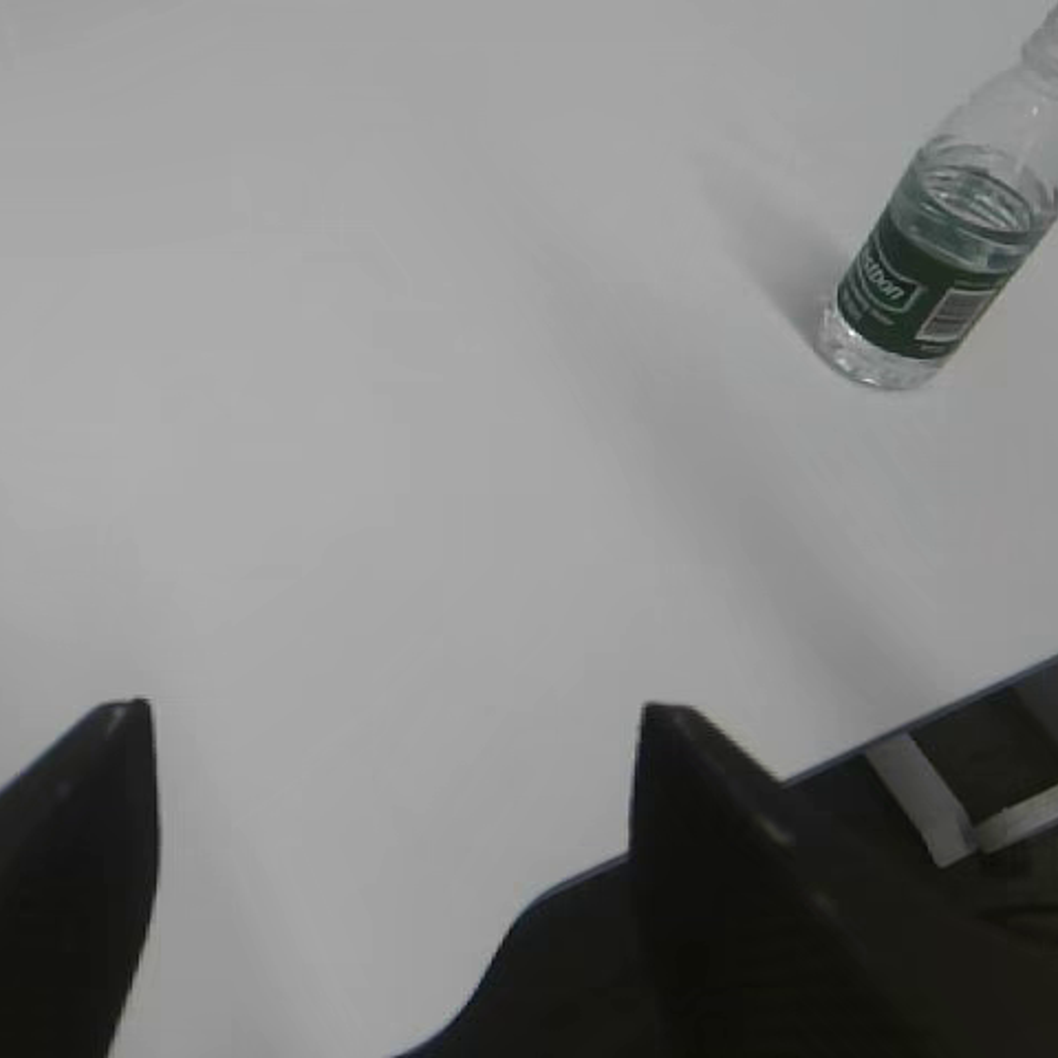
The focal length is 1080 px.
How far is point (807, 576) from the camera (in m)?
0.445
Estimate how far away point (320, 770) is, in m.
0.375
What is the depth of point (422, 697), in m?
0.396
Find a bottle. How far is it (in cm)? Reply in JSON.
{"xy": [933, 276], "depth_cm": 44.8}
